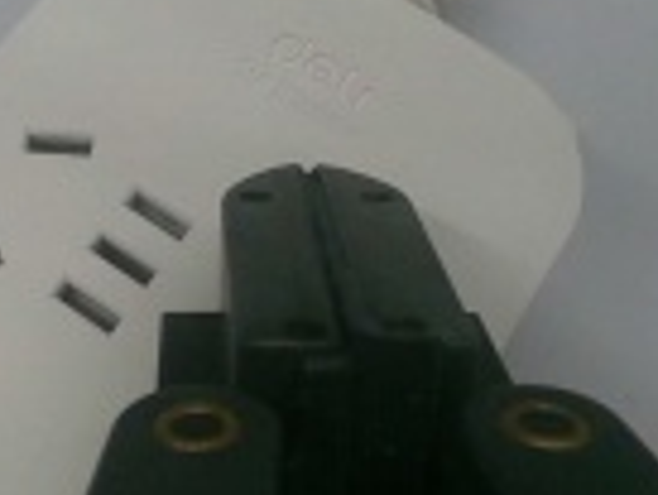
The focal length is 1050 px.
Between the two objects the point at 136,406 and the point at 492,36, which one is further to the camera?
the point at 492,36

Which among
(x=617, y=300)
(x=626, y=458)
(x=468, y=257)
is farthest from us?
(x=617, y=300)

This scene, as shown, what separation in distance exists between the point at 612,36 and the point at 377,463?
11.4 cm

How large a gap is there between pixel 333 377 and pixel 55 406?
4.8 centimetres

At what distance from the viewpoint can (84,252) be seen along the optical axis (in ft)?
0.388

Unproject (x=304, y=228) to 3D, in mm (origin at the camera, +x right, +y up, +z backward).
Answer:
(-2, 2, -92)

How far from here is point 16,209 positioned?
11.9cm

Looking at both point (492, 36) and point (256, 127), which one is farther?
point (492, 36)

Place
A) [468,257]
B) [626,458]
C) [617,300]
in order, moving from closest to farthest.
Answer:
[626,458] < [468,257] < [617,300]

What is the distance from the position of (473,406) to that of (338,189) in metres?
0.032

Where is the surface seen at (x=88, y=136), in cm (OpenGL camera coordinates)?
(-2.9, 1.3, -12.4)

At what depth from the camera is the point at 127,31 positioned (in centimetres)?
13.0

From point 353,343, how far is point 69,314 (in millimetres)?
50

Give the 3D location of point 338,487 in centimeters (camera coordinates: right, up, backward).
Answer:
(0.0, -1.7, -7.8)

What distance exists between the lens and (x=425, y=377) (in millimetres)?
77

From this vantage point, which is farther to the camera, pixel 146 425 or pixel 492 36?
pixel 492 36

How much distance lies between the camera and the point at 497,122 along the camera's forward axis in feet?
0.427

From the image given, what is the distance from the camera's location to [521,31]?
6.68 inches

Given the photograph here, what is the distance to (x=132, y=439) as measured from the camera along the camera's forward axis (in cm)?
7.0

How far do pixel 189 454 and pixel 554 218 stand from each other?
7.0cm

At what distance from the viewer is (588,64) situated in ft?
0.555

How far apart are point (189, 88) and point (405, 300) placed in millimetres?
57

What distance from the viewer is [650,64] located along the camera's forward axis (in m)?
0.171
